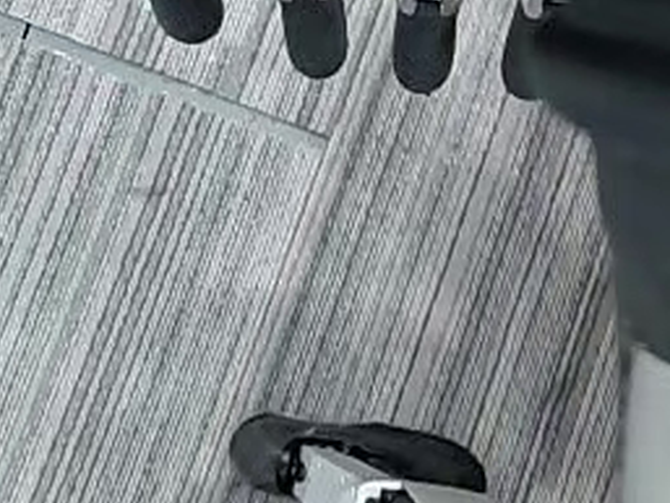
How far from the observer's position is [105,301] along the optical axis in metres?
0.58

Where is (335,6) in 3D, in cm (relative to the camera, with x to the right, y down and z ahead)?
(0.0, -5.5, 18.6)

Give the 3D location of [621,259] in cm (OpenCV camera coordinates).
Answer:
(2.2, 0.1, 6.3)

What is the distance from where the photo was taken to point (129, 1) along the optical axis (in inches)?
23.60

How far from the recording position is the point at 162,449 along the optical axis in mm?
575

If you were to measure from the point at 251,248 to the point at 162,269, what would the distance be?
0.06 m

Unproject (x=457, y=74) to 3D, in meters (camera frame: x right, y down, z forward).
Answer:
(0.092, -0.132, 0.609)

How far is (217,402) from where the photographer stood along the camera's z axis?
0.58m

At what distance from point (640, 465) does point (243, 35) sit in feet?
1.87

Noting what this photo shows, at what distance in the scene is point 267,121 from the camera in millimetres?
599

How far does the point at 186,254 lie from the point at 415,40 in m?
0.43

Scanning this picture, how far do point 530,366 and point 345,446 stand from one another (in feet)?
0.49

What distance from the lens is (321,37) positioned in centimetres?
19.4

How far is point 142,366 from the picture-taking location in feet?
1.90

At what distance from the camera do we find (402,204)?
59.8 cm

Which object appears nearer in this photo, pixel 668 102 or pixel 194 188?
pixel 668 102

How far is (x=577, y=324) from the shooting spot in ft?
1.96

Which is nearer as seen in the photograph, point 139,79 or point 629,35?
point 629,35

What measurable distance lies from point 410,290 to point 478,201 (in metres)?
0.08

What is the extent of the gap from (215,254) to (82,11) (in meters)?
0.20

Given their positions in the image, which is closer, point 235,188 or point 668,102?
point 668,102
